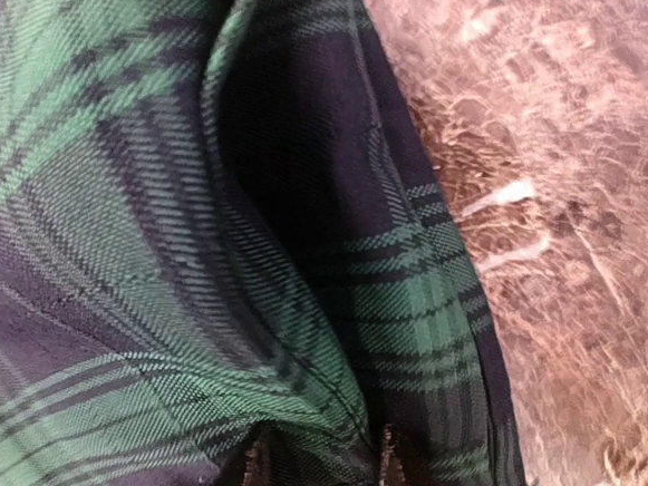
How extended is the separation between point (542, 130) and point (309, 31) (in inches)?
2.73

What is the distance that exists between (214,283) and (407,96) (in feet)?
0.228

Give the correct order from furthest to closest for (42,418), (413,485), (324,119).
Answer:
(42,418)
(324,119)
(413,485)

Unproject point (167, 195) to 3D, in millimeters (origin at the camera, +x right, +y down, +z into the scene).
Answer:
(-34, -10, 78)

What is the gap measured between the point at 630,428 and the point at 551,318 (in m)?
0.065

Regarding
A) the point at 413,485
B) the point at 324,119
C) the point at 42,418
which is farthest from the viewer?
the point at 42,418

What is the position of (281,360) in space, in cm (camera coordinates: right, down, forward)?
(-1.0, 2.7, 8.6)

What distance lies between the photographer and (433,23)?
9.5 cm

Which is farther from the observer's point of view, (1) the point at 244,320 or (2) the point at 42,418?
(2) the point at 42,418

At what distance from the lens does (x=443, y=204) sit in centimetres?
9.1

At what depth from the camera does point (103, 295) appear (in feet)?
0.291

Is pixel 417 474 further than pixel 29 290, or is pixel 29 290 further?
pixel 29 290

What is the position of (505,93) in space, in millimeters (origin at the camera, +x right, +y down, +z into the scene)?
(51, -42, 94)

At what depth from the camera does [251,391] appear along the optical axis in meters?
0.090

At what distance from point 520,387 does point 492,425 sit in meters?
0.017

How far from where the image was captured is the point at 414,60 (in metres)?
0.096

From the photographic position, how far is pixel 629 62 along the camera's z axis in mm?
87

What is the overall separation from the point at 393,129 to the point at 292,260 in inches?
1.57

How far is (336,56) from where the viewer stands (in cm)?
8.1

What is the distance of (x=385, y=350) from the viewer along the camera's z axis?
8.6cm

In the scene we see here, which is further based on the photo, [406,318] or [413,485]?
[406,318]

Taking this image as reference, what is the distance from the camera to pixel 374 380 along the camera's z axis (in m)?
0.089

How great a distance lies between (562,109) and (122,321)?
13.8 centimetres
